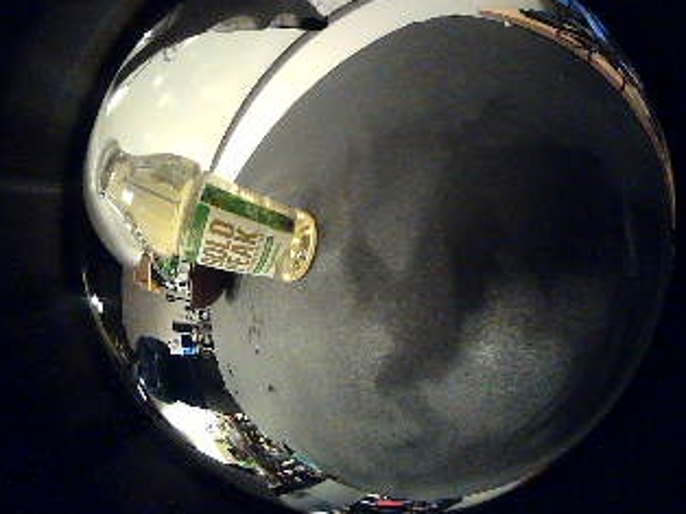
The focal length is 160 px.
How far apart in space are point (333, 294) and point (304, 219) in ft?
0.238

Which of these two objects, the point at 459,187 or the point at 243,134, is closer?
the point at 459,187

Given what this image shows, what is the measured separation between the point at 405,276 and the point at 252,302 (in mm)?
247

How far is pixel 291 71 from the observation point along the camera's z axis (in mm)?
312

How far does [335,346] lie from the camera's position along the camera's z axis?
0.132 metres

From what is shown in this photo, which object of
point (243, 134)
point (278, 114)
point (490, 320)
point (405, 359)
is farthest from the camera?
point (243, 134)

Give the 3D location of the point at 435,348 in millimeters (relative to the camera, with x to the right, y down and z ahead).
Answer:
(50, 57, 84)

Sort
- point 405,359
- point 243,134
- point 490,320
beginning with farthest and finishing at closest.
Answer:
point 243,134, point 405,359, point 490,320

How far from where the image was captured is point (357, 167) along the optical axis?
148mm

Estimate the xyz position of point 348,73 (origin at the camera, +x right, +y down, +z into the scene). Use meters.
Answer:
(-0.011, -0.408, 0.230)

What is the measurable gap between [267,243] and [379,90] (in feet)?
0.791

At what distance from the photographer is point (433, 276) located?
0.091 meters

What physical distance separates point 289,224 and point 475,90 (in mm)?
215

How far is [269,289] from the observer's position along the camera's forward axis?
0.219m

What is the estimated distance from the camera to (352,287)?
129 millimetres

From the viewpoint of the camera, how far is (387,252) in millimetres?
114

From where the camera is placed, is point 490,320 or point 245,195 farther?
point 245,195

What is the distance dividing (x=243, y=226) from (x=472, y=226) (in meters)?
0.148

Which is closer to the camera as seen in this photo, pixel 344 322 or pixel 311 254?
pixel 344 322

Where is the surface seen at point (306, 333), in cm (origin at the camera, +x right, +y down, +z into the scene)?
(-3.5, 7.3, 15.7)

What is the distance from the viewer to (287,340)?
178 millimetres

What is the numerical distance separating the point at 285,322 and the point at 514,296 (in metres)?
0.202

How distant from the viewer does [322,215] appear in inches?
6.64
